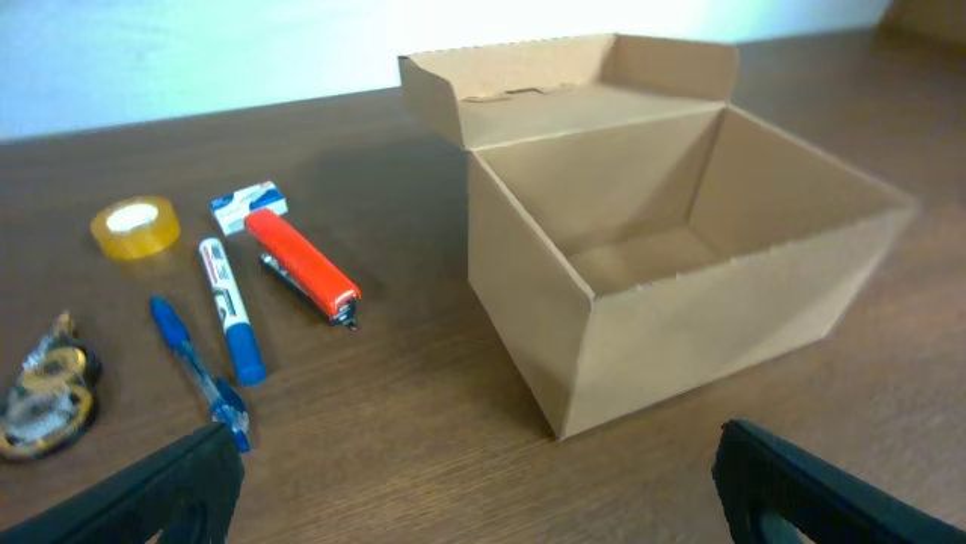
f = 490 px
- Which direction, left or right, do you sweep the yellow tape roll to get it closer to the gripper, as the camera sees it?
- right
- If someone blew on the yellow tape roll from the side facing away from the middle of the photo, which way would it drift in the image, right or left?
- right
